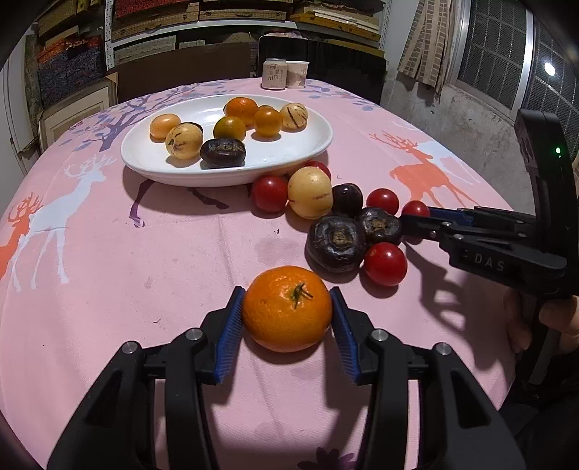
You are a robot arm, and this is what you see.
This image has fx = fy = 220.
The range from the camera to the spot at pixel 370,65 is 118.4 centimetres.
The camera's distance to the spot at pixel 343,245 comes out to 14.1 centimetres.
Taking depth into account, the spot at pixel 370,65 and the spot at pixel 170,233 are 178.2 centimetres apart.
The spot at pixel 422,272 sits 15.6 centimetres from the camera.
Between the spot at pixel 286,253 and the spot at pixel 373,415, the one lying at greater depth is the spot at pixel 286,253.
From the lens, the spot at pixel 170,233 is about 15.8 centimetres away.
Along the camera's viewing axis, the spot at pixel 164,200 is 18.2 centimetres out.
